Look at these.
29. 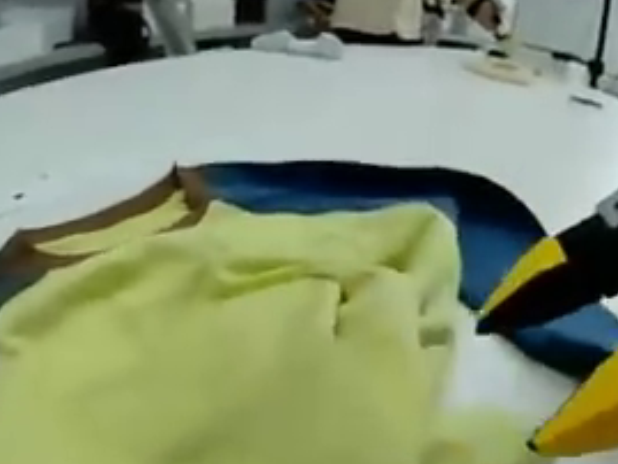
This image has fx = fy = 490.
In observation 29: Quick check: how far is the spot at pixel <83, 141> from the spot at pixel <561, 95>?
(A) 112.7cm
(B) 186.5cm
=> A
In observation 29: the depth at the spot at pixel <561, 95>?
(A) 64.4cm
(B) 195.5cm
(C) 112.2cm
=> C
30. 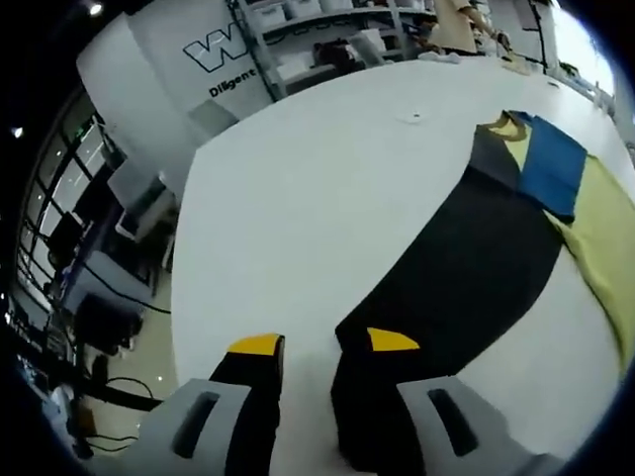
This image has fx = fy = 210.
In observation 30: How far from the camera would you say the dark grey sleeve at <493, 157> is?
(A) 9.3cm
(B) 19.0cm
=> B
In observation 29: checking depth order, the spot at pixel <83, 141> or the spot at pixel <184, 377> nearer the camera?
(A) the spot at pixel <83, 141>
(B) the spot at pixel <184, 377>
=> B
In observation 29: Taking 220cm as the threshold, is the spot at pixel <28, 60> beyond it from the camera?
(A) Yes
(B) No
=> B
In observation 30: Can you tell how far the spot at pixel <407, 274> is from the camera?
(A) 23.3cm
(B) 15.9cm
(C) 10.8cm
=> B
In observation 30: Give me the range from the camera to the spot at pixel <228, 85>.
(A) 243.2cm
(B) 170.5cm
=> B
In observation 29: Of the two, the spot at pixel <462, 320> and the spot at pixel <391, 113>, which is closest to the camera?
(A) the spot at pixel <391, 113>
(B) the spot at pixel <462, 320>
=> B
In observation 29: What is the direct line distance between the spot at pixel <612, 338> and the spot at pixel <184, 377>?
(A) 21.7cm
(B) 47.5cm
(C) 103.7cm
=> A
